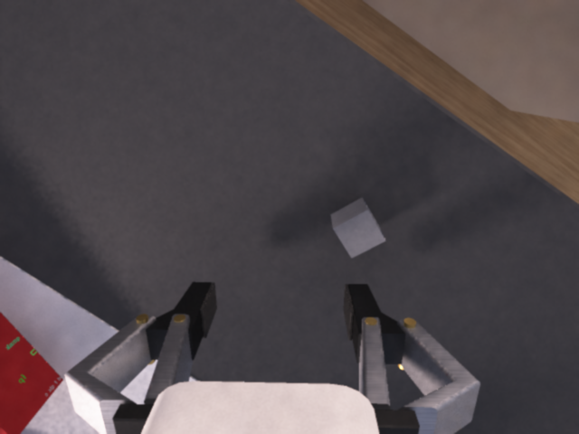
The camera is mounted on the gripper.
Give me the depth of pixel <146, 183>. Around 7.2 in.
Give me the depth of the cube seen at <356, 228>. Around 6.6 in.
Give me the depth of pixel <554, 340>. Around 8.1 in.
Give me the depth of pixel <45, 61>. Around 6.5 in.
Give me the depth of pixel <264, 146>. Around 6.8 in.
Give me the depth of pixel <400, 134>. Around 6.6 in.
